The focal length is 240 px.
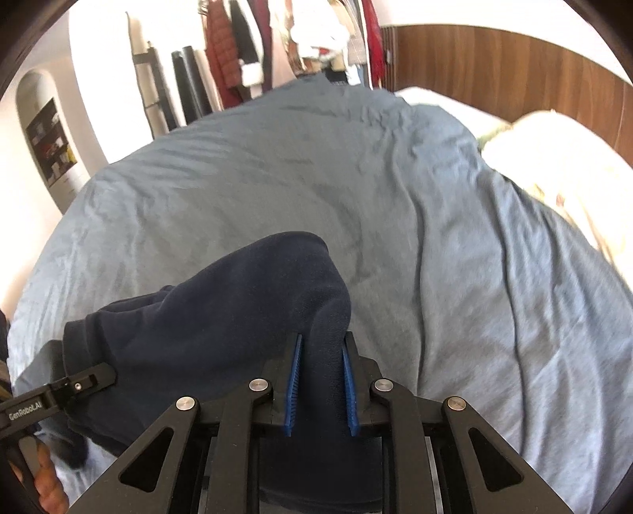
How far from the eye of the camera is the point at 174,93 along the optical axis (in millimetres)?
1089

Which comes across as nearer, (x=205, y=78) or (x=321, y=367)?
(x=321, y=367)

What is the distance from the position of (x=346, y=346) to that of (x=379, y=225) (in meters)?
0.247

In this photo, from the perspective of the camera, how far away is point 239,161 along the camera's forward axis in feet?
1.736

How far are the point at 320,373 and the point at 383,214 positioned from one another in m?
0.280

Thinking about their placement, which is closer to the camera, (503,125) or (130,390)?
(130,390)

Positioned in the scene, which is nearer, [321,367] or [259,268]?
[321,367]

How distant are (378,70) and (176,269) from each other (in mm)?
1504

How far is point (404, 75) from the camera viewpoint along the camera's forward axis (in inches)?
38.75

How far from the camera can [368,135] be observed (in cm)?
53.9

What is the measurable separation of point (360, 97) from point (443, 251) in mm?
683

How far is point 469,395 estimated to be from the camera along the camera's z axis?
17.5cm

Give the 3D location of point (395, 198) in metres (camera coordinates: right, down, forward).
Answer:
(0.116, -0.114, 0.351)

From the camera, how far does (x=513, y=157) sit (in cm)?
34.1

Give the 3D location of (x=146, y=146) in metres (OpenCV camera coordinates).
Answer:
(-0.912, -0.663, 0.915)

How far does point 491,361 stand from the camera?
188 millimetres

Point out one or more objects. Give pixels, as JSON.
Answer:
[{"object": "wooden headboard", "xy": [495, 63]}, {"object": "pale pillow", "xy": [562, 158]}]

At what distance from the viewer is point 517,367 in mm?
176
